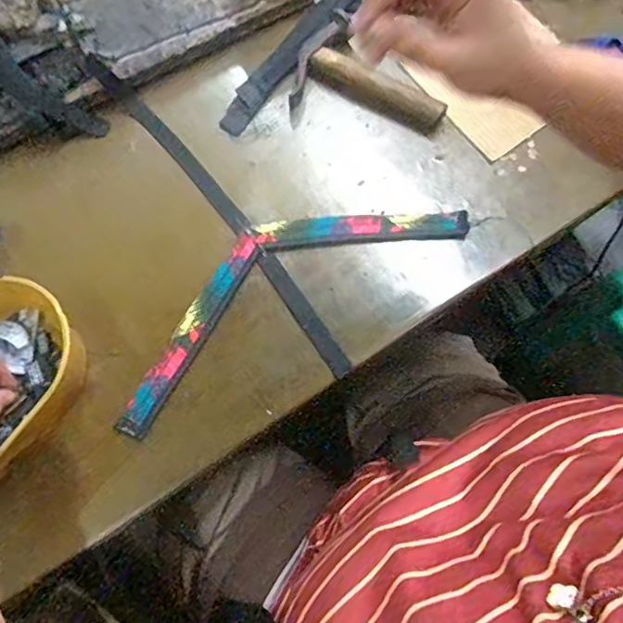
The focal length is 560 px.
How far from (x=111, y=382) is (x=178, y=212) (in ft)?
0.584

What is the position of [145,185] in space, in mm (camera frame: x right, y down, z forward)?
(-167, -126, 557)

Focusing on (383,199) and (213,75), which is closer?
(383,199)

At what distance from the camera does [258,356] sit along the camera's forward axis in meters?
0.497

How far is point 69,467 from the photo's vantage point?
1.487 ft

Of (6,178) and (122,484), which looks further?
(6,178)

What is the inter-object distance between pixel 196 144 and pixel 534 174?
1.145ft

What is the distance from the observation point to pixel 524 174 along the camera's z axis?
57.1 centimetres

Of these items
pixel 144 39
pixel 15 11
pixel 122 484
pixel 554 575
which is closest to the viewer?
pixel 554 575

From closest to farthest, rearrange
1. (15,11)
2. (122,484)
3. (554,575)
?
(554,575)
(122,484)
(15,11)

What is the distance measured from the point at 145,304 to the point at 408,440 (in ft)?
1.119

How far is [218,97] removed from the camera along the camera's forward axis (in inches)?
23.67

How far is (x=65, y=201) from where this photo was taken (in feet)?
1.798

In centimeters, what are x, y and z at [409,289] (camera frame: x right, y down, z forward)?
(9.2, -2.0, 52.1)

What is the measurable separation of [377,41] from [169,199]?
309 mm

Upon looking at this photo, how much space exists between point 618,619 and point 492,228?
39.9cm

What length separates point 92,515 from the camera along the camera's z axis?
447 millimetres

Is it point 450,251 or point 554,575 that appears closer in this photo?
point 554,575

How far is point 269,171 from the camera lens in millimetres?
565

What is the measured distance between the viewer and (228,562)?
0.596 metres

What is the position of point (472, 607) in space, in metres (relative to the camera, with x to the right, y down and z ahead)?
(0.068, 0.126, 0.236)

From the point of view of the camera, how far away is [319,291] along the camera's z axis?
0.521m

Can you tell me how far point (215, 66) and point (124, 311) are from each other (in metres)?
0.309
